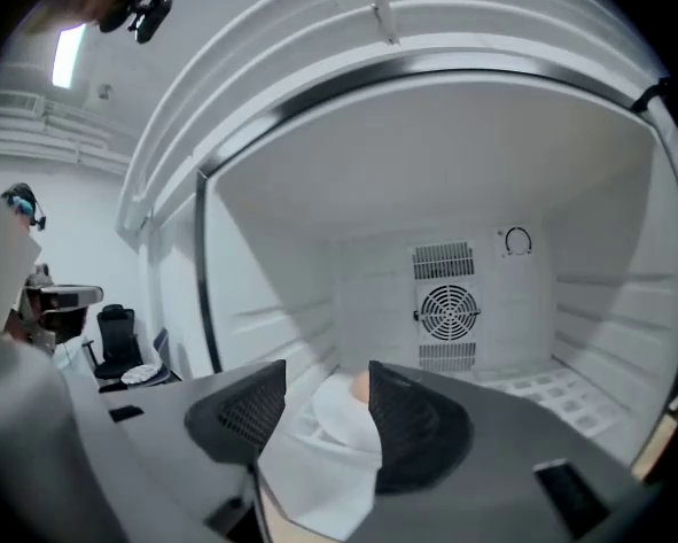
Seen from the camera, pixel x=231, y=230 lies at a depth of 12 cm.
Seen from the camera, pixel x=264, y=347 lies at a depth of 14 cm.
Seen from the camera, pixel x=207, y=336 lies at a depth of 11 cm.
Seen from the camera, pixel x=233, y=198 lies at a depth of 12 cm.
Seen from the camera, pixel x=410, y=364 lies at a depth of 25 cm.
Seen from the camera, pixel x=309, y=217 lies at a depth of 19 cm.
